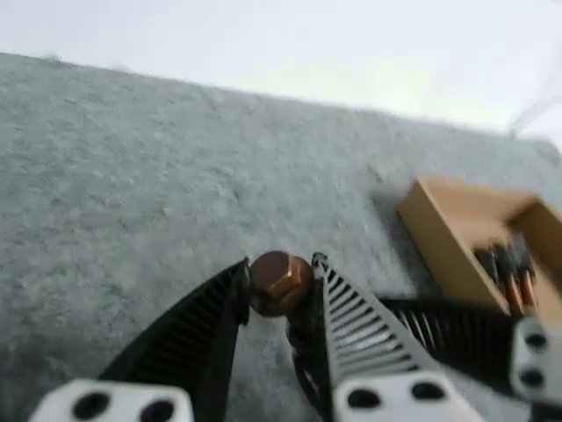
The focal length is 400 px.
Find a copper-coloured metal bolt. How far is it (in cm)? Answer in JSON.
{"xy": [277, 284], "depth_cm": 12.1}
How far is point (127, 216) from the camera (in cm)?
26.4
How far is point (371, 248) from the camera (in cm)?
31.5
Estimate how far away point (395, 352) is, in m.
0.087
